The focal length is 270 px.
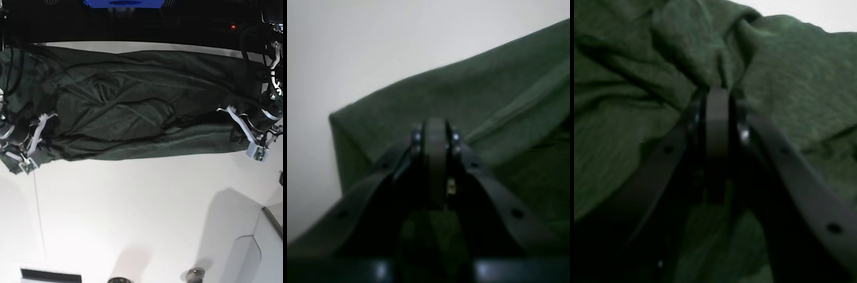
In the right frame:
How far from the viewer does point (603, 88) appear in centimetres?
13.8

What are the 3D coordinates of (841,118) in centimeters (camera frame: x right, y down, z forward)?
(6.3, -1.2, 13.0)

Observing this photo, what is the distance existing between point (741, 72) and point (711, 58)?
0.017m

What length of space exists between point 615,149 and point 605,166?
0.010 m

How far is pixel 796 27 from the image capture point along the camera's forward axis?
0.437 ft

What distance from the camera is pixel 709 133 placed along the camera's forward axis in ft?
0.312

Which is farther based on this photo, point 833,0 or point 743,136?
point 833,0

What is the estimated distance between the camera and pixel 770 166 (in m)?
0.078

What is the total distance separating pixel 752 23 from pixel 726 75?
0.114ft

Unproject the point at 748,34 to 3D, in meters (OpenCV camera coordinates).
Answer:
(0.016, -0.053, 0.129)

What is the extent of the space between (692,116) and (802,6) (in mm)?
99

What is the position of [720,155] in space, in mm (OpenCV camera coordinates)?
(2, 5, 95)

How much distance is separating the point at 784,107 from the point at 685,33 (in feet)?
0.196

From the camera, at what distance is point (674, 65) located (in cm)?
13.2

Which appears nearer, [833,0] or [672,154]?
[672,154]

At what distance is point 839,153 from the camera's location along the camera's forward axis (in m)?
0.139

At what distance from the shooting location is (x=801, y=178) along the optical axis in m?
0.071

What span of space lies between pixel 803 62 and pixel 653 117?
0.081 m

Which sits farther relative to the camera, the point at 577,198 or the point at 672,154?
the point at 577,198

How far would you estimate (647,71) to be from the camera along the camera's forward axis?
0.439ft

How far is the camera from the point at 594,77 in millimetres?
138
